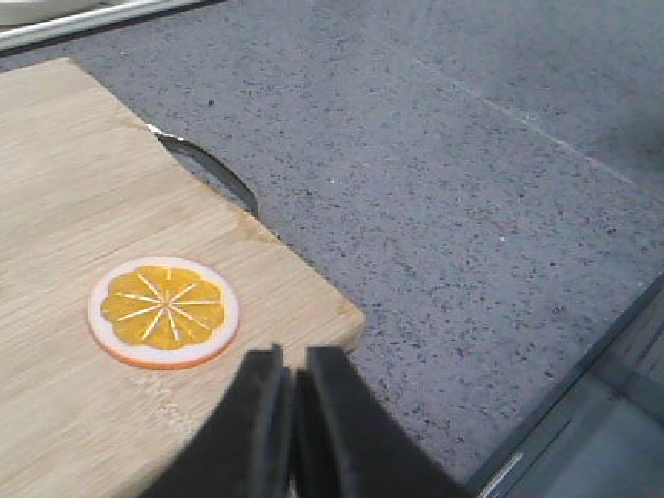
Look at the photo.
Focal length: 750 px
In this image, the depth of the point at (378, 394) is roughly 0.308 meters.
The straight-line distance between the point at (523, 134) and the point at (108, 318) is 0.295 meters.
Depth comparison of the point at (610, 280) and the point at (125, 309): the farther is the point at (610, 280).
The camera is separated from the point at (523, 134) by 0.475 meters.
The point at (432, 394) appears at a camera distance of 0.313 meters.
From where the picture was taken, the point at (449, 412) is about 0.309 meters away.
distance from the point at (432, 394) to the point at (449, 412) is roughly 0.010 meters
